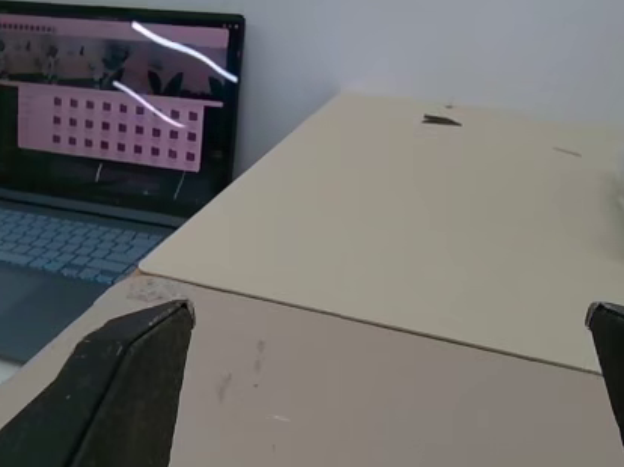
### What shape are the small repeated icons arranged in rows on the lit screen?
Roughly square

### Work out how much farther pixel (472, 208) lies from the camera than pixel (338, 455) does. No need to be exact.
8 in

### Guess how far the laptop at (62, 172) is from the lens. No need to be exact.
27 in

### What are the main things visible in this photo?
Laptop, beige board, black gripper fingers, pale wall

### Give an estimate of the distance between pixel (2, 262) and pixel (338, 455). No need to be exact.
19 in

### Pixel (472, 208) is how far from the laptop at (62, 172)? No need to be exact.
19 in

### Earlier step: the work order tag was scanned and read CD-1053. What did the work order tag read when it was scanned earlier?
CD-1053

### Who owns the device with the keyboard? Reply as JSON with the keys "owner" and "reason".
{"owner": null, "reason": "The photo does not show who owns it, so I can't tell."}

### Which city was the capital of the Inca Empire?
The capital of the Inca Empire was Cusco.

